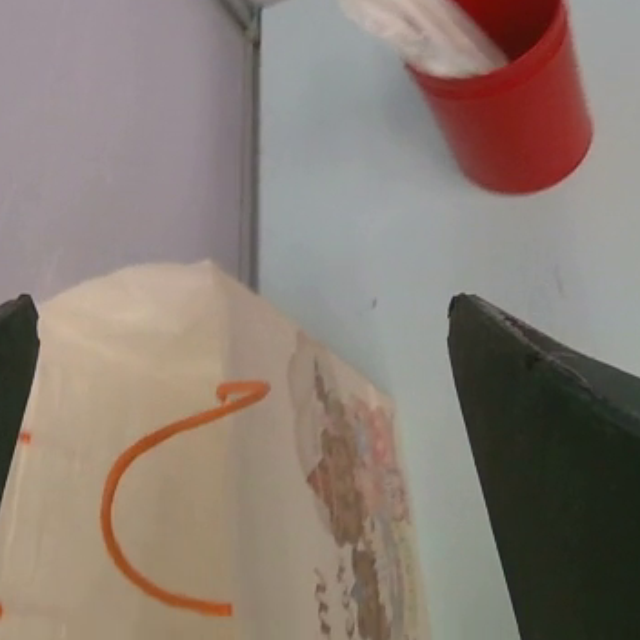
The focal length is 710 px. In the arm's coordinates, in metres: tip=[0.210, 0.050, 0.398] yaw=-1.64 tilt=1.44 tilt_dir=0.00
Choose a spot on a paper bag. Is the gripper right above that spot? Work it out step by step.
Paper bag: pixel (255, 531)
Going straight down, the gripper lands at: (559, 524)
Gap right in the image: about -0.075 m
Gap up in the image: about -0.025 m
Image right, in the arm's axes = (cos(yaw), sin(yaw)) = (cos(-1.64), sin(-1.64)) = (-0.069, -0.998)
Image up, in the arm's axes = (-sin(yaw), cos(yaw)) = (0.998, -0.069)
Move = gap right * image right + gap up * image up = -0.075 * (-0.069, -0.998) + (-0.025) * (0.998, -0.069) = (-0.020, 0.077) m
Goal = tip + move = (0.210, 0.050) + (-0.020, 0.077) = (0.190, 0.127) m
Length of the move = sqrt((-0.020)^2 + 0.077^2) = 0.080 m
Lined up (within 0.02 m)? 0.080 >= 0.02, so no
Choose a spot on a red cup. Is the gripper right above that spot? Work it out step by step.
Red cup: pixel (515, 122)
Going straight down, the gripper lands at: (559, 524)
Gap right in the image: about 0.040 m, after correcting for the viewing angle (in raw pixels, the point is left of the landing spot)
Gap up in the image: about 0.232 m
Image right, in the arm's axes = (cos(yaw), sin(yaw)) = (cos(-1.64), sin(-1.64)) = (-0.069, -0.998)
Image up, in the arm's axes = (-sin(yaw), cos(yaw)) = (0.998, -0.069)
Move = gap right * image right + gap up * image up = 0.040 * (-0.069, -0.998) + 0.232 * (0.998, -0.069) = (0.229, -0.056) m
Goal = tip + move = (0.210, 0.050) + (0.229, -0.056) = (0.439, -0.006) m
Length of the move = sqrt(0.229^2 + (-0.056)^2) = 0.236 m
Lined up (within 0.02 m)? 0.236 >= 0.02, so no
